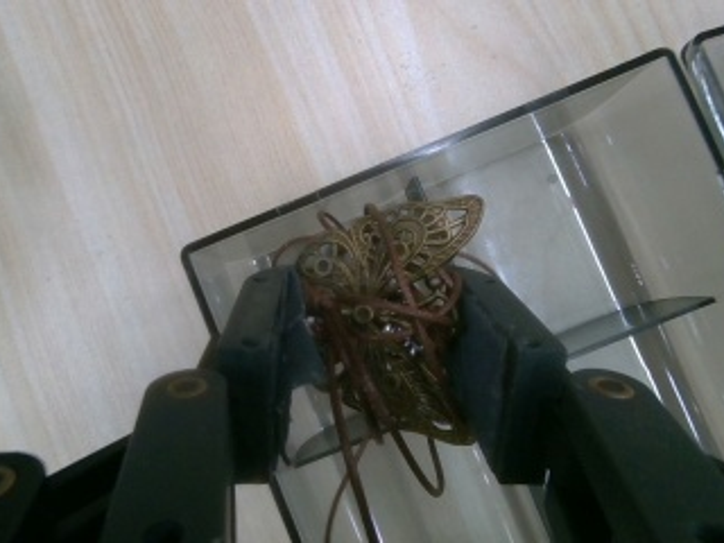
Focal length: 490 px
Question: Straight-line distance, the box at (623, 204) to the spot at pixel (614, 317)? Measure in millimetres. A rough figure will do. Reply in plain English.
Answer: Just about 35 millimetres.

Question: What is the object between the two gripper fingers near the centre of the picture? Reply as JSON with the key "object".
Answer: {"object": "bronze-coloured filigree pendant with brown cord"}

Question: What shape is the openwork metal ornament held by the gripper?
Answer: It is shaped like a butterfly.

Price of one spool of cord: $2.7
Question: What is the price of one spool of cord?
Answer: One spool of cord costs $2.7.

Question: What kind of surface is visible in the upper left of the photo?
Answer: A light wood-grain surface

